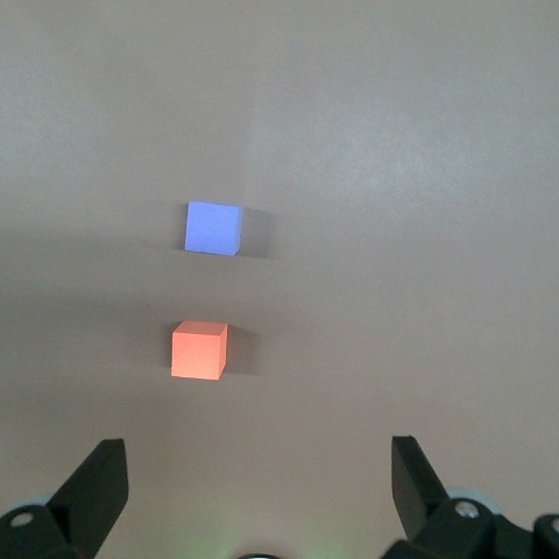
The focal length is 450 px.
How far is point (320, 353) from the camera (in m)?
0.633
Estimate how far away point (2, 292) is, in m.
0.627
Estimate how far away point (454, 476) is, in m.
0.664
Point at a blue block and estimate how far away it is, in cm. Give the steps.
Position in the image: (212, 227)
Endpoints: (186, 225), (240, 231)
Size in pixels = √((240 - 186)² + (231 - 225)²) = 54 px
Actual size ≈ 6.6 cm
Depth = focal length × actual size / size in pixels = 450 × 6.6 / 54 = 55.0 cm
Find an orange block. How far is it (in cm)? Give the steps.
Position in the image: (199, 342)
Endpoints: (198, 377), (200, 321)
Size in pixels = √((200 - 198)² + (377 - 321)²) = 56 px
Actual size ≈ 7.4 cm
Depth = focal length × actual size / size in pixels = 450 × 7.4 / 56 = 59.5 cm
